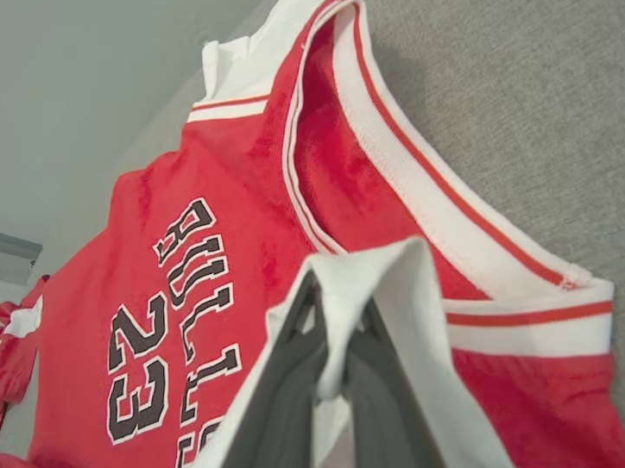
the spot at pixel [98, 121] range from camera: 79.9 cm
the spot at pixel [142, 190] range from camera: 32.3 cm
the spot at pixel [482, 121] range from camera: 16.4 cm
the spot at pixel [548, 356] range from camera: 12.5 cm
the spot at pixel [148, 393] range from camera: 24.7 cm
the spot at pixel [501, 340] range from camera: 13.4 cm
